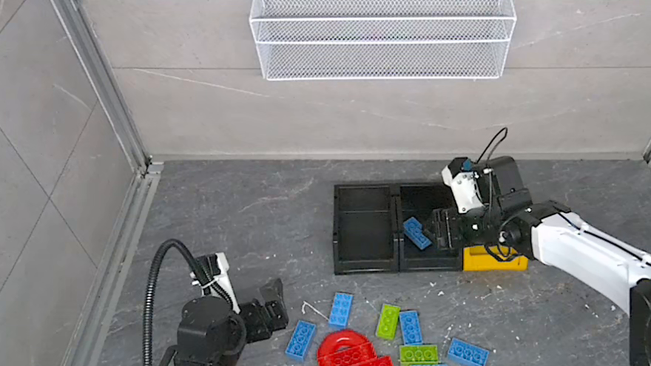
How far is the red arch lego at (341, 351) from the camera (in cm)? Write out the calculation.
Real size ~ 9.5 cm
Edges: (316, 364), (366, 338)
Apparent size = sqrt((366 - 316)**2 + (364 - 338)**2) = 56 px
Focal length ~ 540 px
Distance from the camera = focal length * real size / apparent size = 540 * 9.5 / 56 = 91.6 cm
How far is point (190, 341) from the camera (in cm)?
63.0
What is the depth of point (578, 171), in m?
1.214
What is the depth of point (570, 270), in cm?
65.5
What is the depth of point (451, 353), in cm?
92.0
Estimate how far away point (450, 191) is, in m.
0.888
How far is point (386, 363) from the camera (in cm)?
90.4
